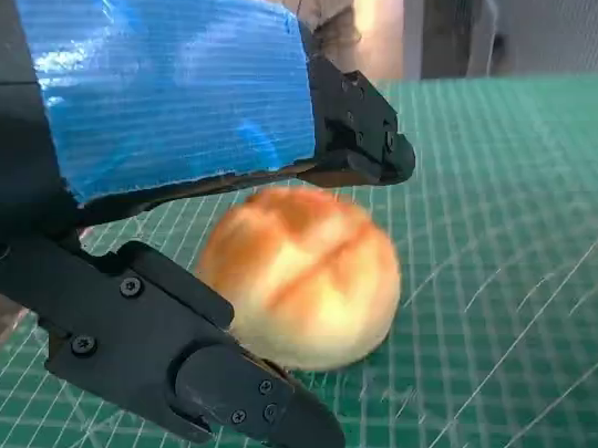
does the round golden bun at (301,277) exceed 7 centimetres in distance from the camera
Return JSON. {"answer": true}
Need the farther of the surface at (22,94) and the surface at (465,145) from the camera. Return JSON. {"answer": "surface at (465,145)"}
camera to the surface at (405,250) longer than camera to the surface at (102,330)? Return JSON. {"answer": true}
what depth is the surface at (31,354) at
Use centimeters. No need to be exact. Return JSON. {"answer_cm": 18}
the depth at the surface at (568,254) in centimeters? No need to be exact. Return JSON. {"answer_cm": 19}
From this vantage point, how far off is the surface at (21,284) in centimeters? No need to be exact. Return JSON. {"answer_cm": 7}
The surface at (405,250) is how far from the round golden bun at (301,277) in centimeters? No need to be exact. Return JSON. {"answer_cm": 8}
